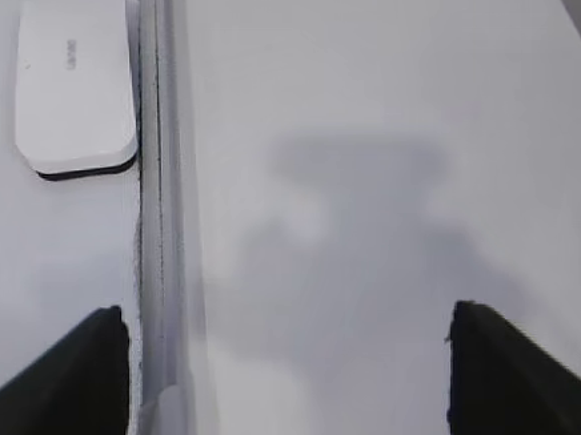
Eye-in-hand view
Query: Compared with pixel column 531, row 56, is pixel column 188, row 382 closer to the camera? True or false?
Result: True
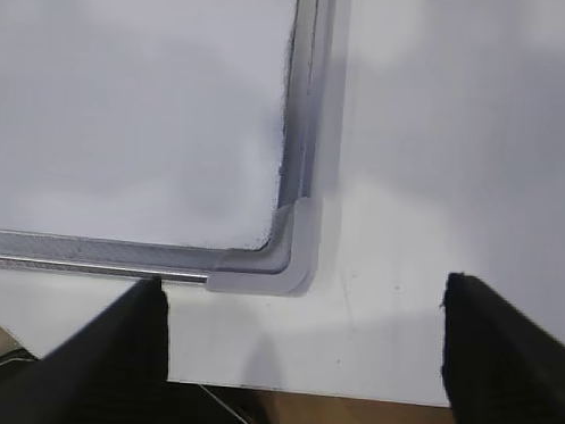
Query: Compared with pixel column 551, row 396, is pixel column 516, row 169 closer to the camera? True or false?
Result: False
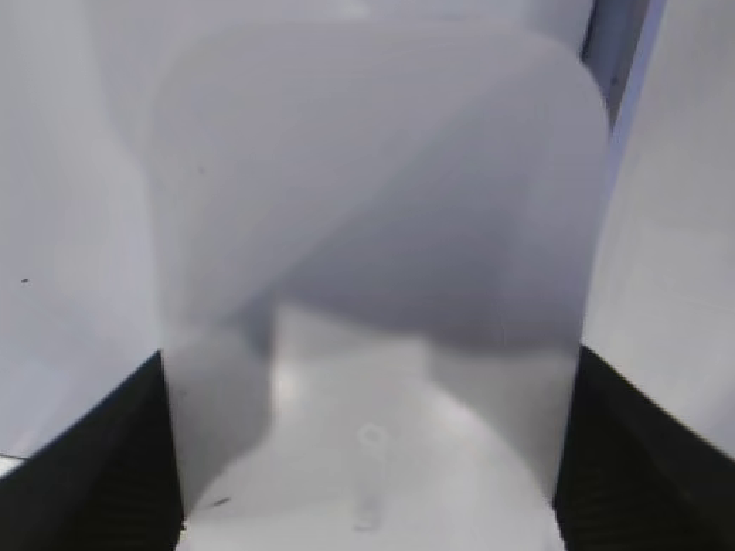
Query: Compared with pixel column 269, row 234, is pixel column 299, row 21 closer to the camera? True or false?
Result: False
